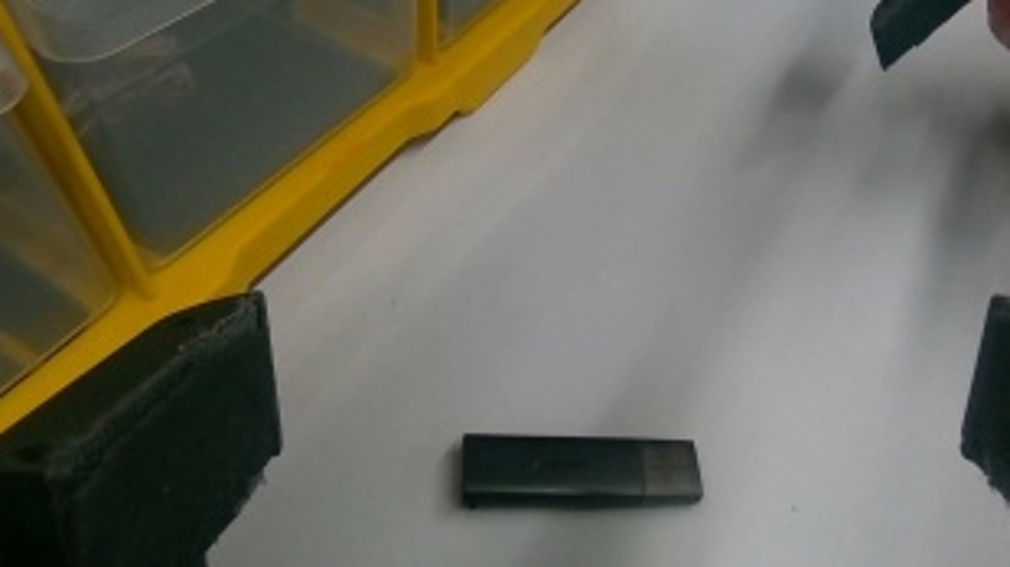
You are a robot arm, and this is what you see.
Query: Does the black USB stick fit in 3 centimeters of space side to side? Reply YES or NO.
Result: YES.
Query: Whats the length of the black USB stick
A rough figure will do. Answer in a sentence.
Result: In the real world, the longest dimension of the black USB stick is about 6 centimeters.
